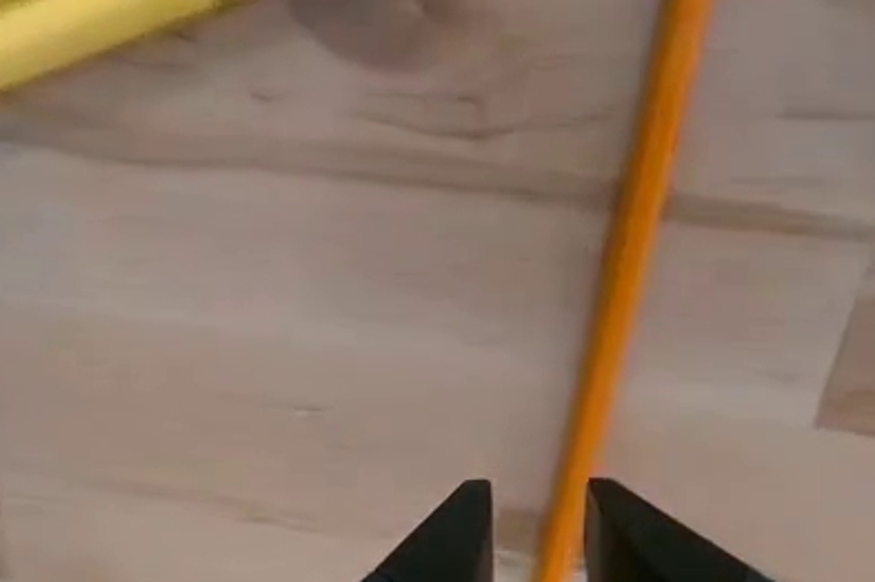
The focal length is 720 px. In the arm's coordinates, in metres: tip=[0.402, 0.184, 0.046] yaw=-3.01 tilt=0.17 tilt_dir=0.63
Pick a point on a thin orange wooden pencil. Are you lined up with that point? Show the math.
Thin orange wooden pencil: at (618, 274)
Spot straight below the gripper: (563, 373)
Offset right in the image ≈ 0.009 m
Offset up in the image ≈ 0.023 m
Image right, in the arm's axes = (cos(yaw), sin(yaw)) = (cos(-3.01), sin(-3.01)) = (-0.991, -0.131)
Image up, in the arm's axes = (-sin(yaw), cos(yaw)) = (0.131, -0.991)
Move = offset right * image right + offset up * image up = 0.009 * (-0.991, -0.131) + 0.023 * (0.131, -0.991) = (-0.006, -0.024) m
Goal = tip + move = (0.402, 0.184) + (-0.006, -0.024) = (0.396, 0.160) m
Length of the move = sqrt((-0.006)^2 + (-0.024)^2) = 0.025 m
Lined up (within 0.02 m)? 0.025 >= 0.02, so no
